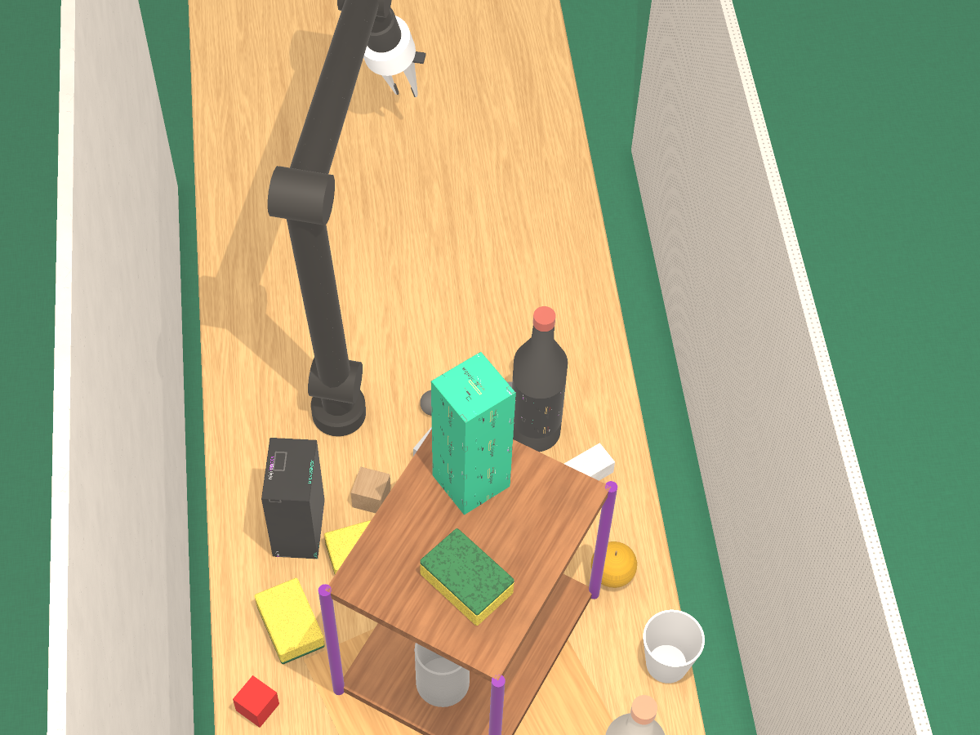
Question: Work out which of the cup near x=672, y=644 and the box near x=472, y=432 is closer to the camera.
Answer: box

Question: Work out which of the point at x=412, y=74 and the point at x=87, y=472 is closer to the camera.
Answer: point at x=87, y=472

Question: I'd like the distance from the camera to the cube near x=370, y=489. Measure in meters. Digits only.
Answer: 2.43

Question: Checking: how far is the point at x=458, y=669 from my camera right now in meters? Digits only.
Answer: 2.20

